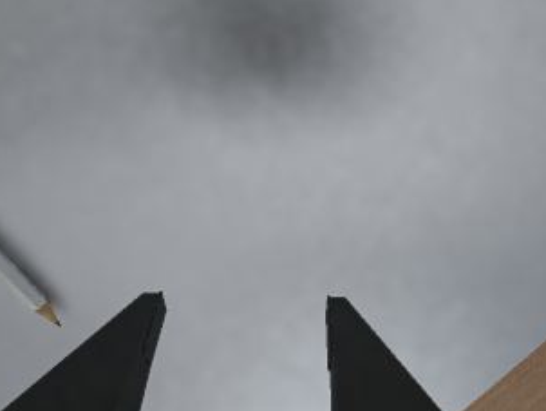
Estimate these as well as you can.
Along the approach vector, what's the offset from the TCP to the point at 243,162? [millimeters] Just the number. 69
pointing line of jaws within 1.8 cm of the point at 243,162 yes
